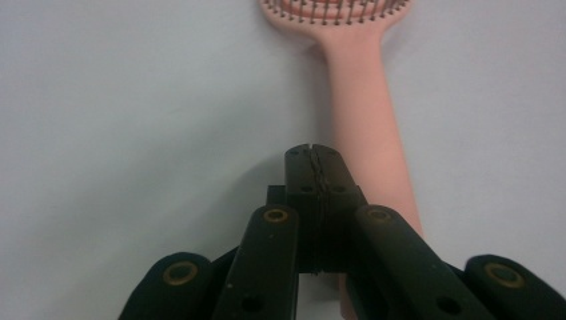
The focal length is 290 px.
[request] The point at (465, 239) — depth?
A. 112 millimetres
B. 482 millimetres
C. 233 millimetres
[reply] A.
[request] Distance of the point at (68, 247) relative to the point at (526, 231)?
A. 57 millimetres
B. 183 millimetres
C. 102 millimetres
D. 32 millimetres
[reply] B.
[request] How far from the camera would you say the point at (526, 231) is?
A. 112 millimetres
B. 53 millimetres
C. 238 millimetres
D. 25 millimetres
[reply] A.
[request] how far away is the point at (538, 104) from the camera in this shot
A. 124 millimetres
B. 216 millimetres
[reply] A.
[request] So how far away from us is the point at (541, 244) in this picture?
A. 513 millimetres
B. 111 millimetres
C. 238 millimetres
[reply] B.
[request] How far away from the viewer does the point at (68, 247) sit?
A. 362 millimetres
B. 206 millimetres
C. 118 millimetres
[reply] C.
